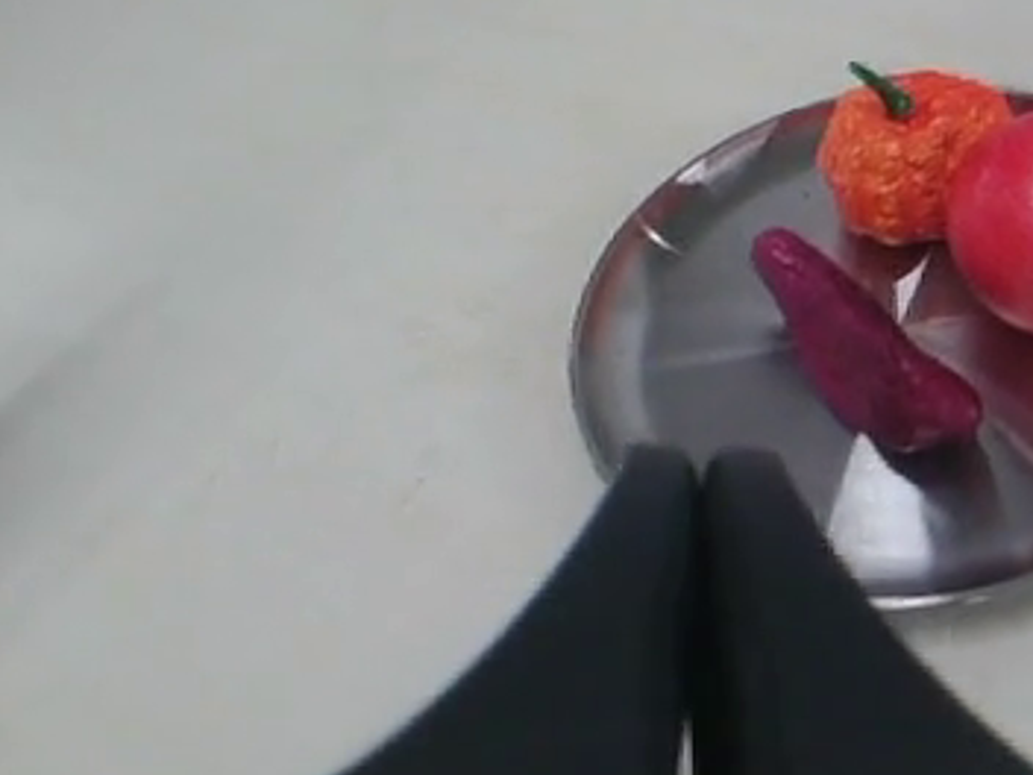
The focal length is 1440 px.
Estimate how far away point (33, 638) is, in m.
0.559
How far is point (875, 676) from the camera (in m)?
0.082
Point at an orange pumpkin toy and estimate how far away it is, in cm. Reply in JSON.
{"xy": [893, 145], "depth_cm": 57.5}
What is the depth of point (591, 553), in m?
0.096
